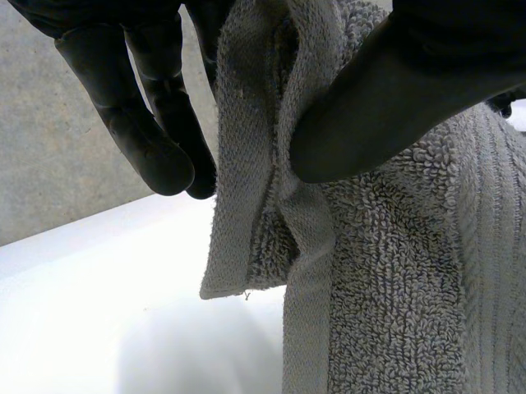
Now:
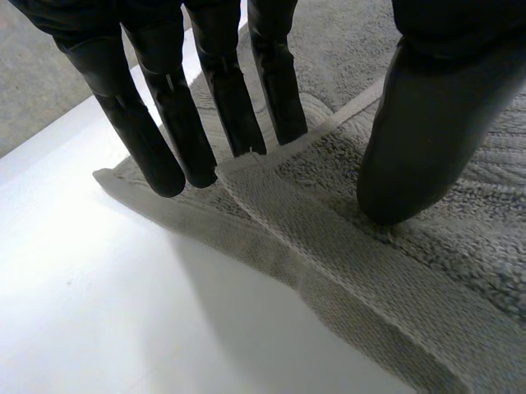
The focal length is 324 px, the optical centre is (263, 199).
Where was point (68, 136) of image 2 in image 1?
[66, 250]
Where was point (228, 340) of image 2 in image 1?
out of view
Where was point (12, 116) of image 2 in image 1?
[24, 216]
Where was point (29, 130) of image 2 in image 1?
[33, 229]
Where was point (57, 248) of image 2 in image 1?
[15, 379]
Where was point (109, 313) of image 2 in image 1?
out of view
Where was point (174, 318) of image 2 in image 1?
out of view
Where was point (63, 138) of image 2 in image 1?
[61, 250]
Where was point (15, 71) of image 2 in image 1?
[45, 181]
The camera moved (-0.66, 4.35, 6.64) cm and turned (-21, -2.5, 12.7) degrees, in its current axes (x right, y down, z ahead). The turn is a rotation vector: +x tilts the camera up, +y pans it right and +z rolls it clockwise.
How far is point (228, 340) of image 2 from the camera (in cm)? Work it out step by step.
In image 1: out of view, so can't triangulate
Depth by eye ≈ 13.6 cm
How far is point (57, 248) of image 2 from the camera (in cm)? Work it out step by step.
In image 1: (15, 379)
Lens distortion: small
Without the rotation = (15, 379) rotated by (21, 2.5, -12.7) degrees = (94, 282)
Parallax in x = 94 - 57 = 37 px
Pixels from centre = 94 - 263 = -169 px
Depth = (focal length × move right - pixels from centre × move ahead) / parallax = (324 × (-0.66) - (-169) × 6.64) / 37 = (-213.84 - (-1122.16)) / 37 = 908.32 / 37 = 24.5 cm
